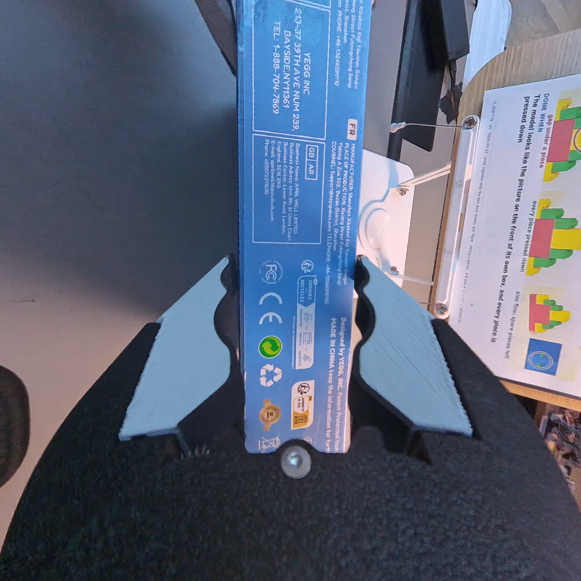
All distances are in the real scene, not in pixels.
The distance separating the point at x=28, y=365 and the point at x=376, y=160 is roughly 19.1in.
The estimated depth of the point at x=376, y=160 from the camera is 16.6in.
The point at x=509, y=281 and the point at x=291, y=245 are 10.1in apart.
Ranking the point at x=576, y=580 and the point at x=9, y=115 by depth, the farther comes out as the point at x=9, y=115.
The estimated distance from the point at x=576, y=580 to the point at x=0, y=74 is 15.0in.
